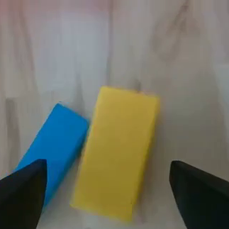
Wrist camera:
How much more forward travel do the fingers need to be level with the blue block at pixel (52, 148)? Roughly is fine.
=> Approx. 0.02 meters.
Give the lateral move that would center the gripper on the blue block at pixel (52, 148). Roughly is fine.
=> Left: 0.03 meters.
